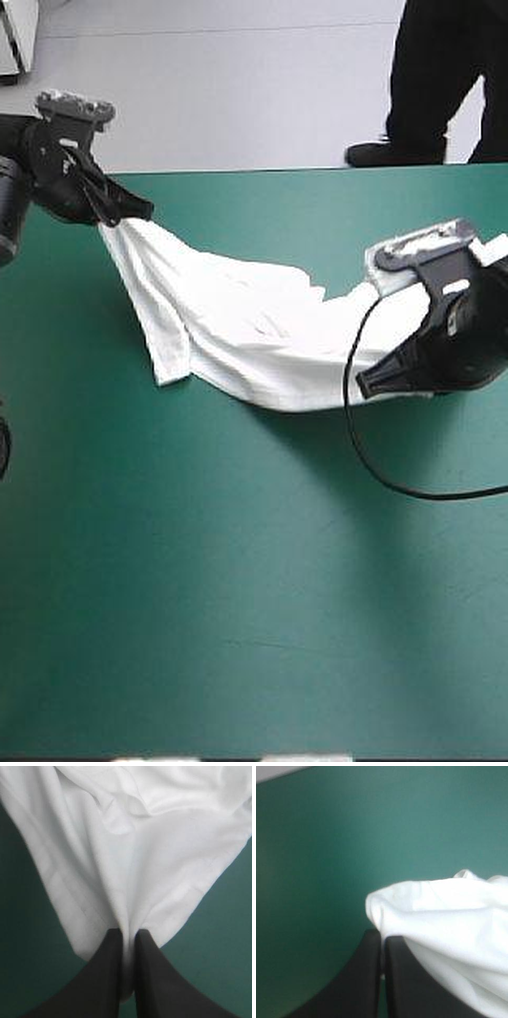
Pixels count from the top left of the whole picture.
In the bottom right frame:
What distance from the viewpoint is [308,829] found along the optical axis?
286 mm

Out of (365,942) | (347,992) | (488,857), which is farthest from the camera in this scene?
(488,857)

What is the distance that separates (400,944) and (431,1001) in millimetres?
34

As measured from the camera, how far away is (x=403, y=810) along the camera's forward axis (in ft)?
0.913

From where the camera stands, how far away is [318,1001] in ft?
0.218

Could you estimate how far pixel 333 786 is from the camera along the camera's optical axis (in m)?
0.290

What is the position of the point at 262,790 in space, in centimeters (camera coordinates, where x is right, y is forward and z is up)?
(-13.9, 29.9, 11.8)

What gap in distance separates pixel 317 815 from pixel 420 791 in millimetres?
116

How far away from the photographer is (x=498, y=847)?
264 mm

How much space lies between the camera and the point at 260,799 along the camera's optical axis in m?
0.297

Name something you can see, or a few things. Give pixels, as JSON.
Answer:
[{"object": "T-shirt", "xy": [468, 924]}]

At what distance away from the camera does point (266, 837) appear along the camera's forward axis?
11.39 inches

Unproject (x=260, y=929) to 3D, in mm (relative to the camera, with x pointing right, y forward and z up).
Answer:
(-127, 277, -39)

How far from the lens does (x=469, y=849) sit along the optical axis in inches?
10.51

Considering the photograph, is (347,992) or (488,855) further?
(488,855)

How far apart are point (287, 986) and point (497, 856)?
24.9cm
